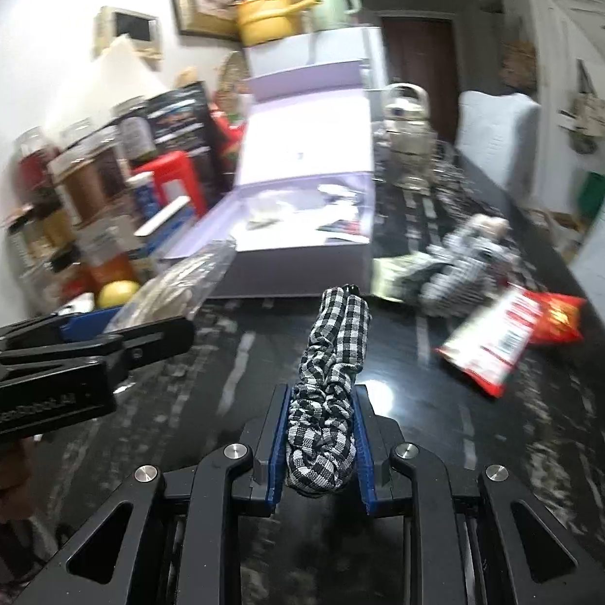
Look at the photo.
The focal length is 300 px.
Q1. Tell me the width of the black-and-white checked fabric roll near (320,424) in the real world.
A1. 2.2 cm

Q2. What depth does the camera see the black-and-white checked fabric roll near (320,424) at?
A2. 10.2 cm

